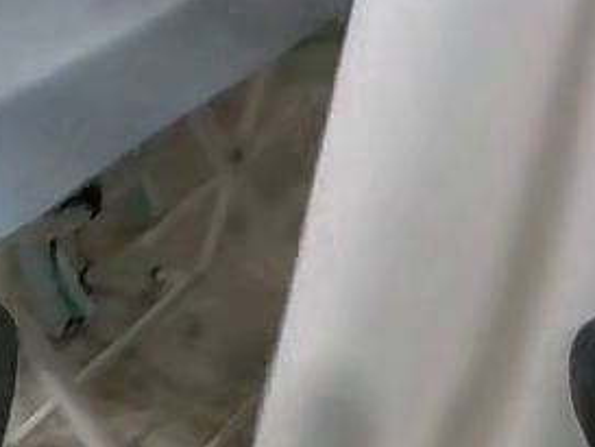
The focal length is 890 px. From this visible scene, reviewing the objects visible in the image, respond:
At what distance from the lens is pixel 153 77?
0.339m

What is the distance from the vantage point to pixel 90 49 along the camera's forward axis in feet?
1.046

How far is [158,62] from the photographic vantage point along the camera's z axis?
0.340 m

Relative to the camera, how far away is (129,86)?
32.9 cm

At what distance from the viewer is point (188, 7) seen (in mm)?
351
